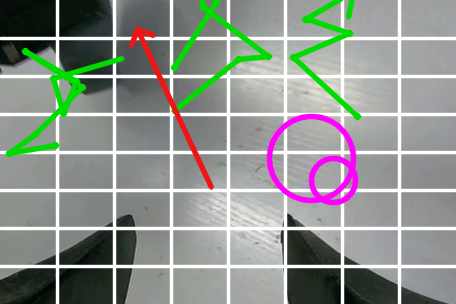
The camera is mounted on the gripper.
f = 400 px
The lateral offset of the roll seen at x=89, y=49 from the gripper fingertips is ninety-one millimetres to the left.
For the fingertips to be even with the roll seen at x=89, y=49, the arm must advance one hundred seventy-two millimetres.
